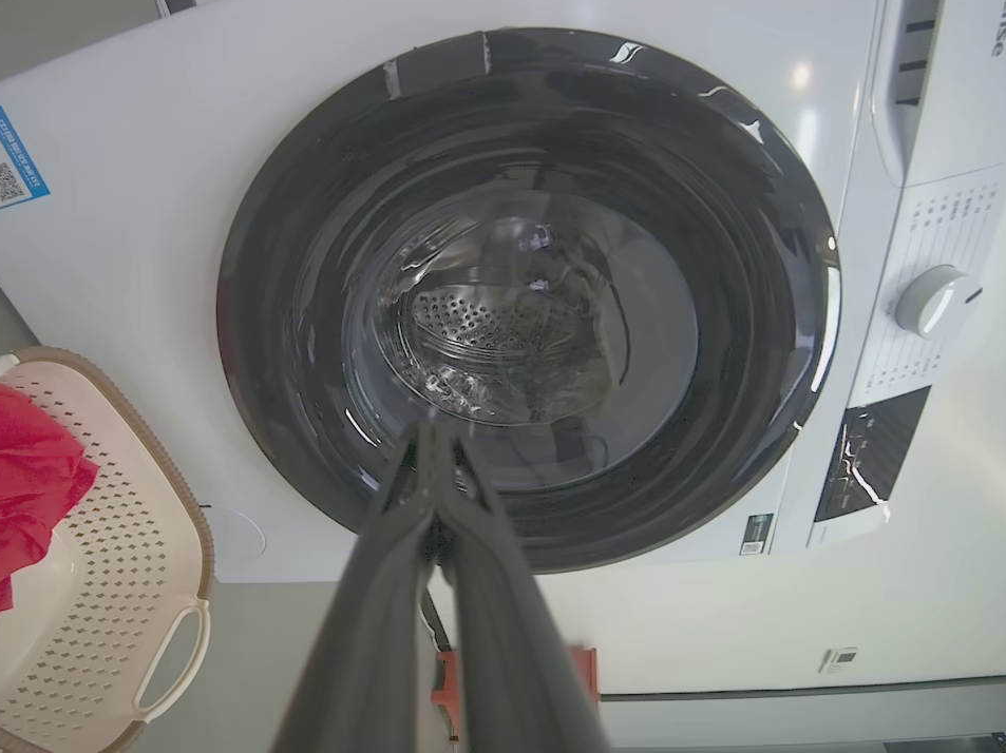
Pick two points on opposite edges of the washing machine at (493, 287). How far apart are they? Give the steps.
Real size ≈ 81.0 cm
Edges: (1, 287), (981, 287)
Apparent size = 981 - 1 = 980 px
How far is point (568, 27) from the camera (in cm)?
30.9
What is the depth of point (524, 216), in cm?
38.7
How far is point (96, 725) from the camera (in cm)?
39.2
